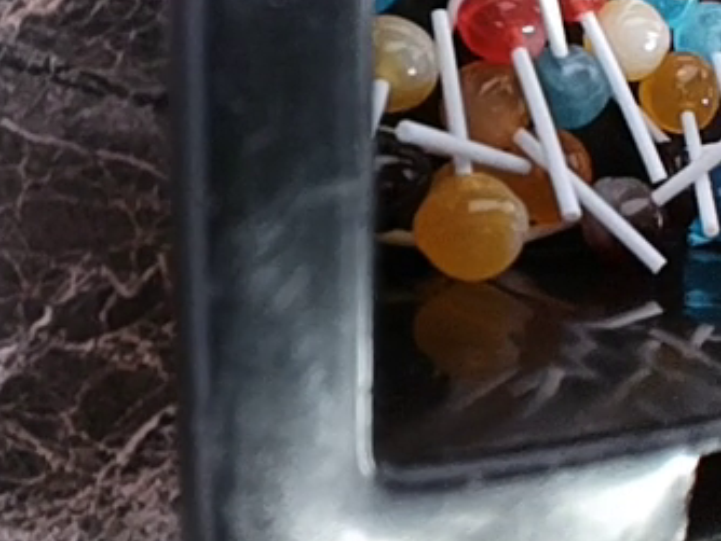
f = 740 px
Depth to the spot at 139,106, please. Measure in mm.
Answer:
That's 109 millimetres.
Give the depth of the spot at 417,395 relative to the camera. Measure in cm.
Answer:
Around 5.3 centimetres.
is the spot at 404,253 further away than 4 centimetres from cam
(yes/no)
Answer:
yes
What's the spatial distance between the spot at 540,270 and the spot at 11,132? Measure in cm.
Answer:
Somewhere around 8.2 centimetres.
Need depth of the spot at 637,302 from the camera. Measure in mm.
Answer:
It's roughly 87 millimetres from the lens.
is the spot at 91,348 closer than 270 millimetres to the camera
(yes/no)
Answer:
yes
